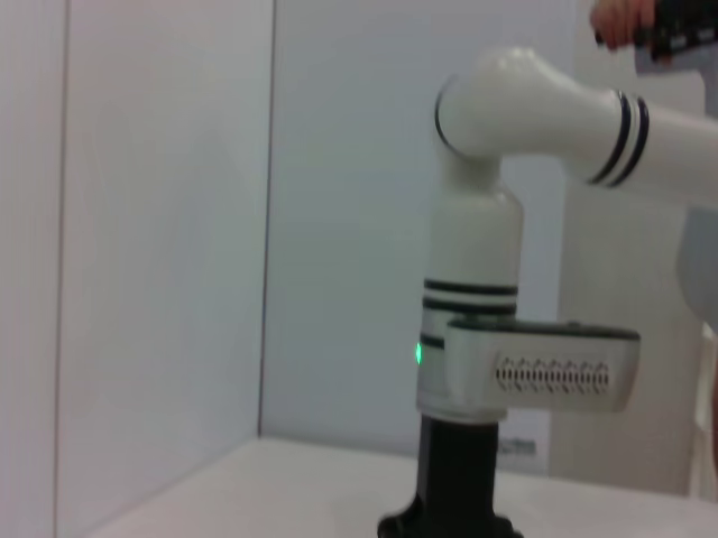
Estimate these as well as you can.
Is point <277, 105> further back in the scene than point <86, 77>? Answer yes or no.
yes
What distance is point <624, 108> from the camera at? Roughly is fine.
46 centimetres
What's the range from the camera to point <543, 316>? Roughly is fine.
89 centimetres
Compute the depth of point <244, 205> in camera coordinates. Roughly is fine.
88 centimetres
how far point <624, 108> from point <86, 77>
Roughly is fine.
43 centimetres
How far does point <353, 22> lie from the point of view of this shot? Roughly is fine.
92 centimetres
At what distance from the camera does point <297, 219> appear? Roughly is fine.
95 centimetres
